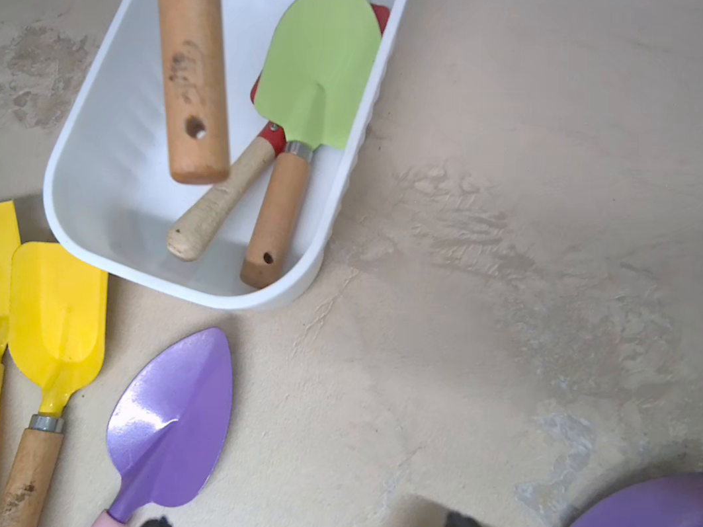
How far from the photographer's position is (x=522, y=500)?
24.5 centimetres

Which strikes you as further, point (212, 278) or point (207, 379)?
point (212, 278)

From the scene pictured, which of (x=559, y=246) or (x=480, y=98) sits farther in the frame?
(x=480, y=98)

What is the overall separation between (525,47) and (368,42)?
110 mm

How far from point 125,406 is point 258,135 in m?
0.182

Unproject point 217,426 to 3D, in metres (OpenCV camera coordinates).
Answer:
(-0.079, 0.089, 0.250)

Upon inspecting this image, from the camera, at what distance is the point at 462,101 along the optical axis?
0.318 m

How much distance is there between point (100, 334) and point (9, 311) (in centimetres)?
6.4

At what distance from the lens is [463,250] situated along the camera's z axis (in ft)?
0.939

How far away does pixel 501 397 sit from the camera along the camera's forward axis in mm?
260

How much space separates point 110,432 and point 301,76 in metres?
0.245

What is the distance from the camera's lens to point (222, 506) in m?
0.247

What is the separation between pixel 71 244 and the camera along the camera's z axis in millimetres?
223

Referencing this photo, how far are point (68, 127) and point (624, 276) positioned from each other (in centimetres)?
33.1

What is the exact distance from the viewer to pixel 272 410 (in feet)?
0.860

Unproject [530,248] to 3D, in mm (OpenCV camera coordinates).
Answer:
(107, -7, 285)

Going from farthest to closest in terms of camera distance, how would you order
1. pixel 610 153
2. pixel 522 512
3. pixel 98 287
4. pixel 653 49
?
pixel 653 49, pixel 610 153, pixel 98 287, pixel 522 512

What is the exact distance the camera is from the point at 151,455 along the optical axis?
0.251 m

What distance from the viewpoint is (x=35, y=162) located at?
1.044 feet

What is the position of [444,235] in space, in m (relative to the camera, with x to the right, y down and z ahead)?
(0.056, -0.016, 0.290)

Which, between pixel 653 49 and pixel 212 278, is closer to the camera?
pixel 212 278

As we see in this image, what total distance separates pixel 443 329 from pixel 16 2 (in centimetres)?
42.5

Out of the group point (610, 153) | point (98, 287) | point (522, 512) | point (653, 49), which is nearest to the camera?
point (522, 512)
